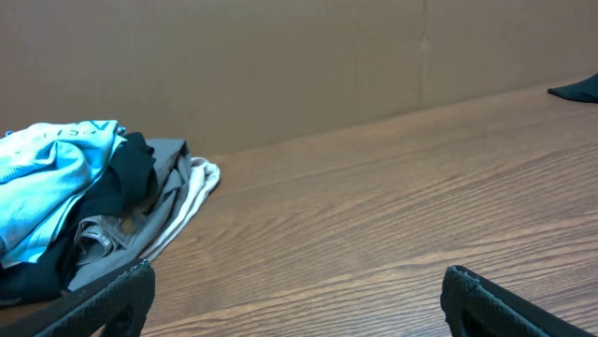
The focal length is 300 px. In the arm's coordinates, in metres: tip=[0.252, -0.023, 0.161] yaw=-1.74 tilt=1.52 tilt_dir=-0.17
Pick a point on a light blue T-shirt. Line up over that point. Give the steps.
Light blue T-shirt: at (54, 154)
Where the gripper would land: below the picture
Offset right in the picture ≈ -0.256 m
Offset up in the picture ≈ 0.208 m
Picture right, in the arm's axes = (cos(yaw), sin(yaw)) = (cos(-1.74), sin(-1.74)) = (-0.168, -0.986)
Picture up, in the arm's axes = (-sin(yaw), cos(yaw)) = (0.986, -0.168)
Move = offset right × picture right + offset up × picture up = -0.256 × (-0.168, -0.986) + 0.208 × (0.986, -0.168) = (0.248, 0.217) m
New position = tip + move = (0.252, -0.023) + (0.248, 0.217) = (0.500, 0.194) m
Distance to move = √(0.248² + 0.217²) = 0.330 m
Lined up before moving (within 0.02 m)? 0.330 ≥ 0.02, so no
